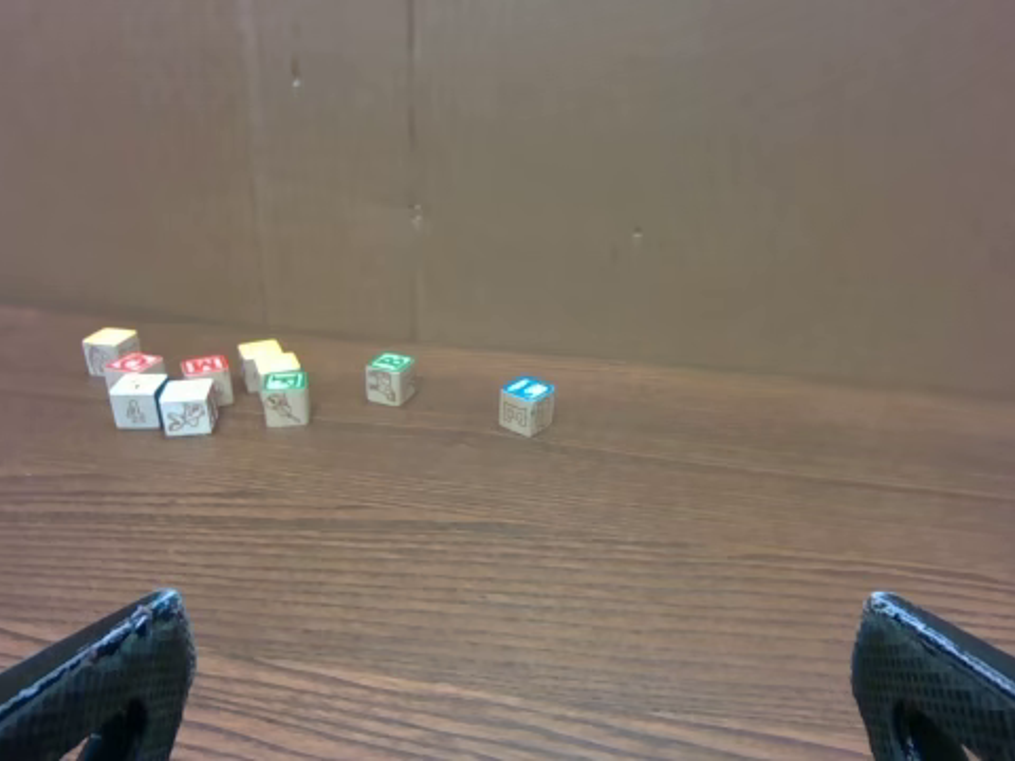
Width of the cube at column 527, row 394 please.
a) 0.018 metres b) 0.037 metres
b
